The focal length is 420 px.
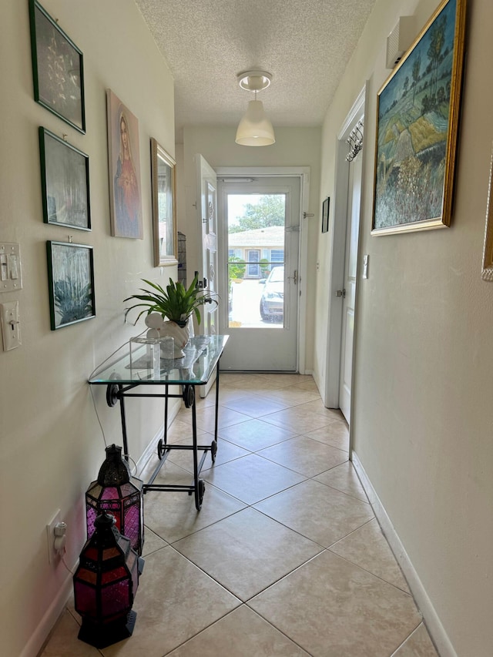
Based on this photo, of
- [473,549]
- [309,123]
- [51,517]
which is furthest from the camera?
[309,123]

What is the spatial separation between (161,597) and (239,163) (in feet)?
12.2

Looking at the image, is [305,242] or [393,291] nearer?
[393,291]

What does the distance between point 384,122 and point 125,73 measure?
1.28m

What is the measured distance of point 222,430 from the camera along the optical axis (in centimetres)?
301

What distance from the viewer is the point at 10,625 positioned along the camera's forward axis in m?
1.15

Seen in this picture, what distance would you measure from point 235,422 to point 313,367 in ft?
5.01

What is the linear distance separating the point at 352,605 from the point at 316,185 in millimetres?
3626

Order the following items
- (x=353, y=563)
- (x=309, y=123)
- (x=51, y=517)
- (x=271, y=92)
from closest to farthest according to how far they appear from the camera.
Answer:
(x=51, y=517) < (x=353, y=563) < (x=271, y=92) < (x=309, y=123)

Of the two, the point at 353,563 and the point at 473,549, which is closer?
the point at 473,549

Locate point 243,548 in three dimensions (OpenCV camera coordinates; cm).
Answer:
(-1, 92, 178)

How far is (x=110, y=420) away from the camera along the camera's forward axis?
1948mm

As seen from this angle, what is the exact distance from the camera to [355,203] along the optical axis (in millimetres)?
3016

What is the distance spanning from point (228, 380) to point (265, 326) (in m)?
0.71

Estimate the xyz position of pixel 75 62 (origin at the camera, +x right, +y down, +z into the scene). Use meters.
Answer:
(-0.62, -0.96, 1.53)

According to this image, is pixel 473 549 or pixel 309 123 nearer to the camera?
pixel 473 549

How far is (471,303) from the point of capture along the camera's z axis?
1.15m

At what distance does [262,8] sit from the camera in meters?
2.20

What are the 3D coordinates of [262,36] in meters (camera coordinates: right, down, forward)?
(0.09, -1.69, 2.45)

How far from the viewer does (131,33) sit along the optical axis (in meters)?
2.15

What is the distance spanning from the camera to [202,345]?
2.39 metres

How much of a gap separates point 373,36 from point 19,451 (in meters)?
2.50

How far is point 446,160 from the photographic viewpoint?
4.17 feet
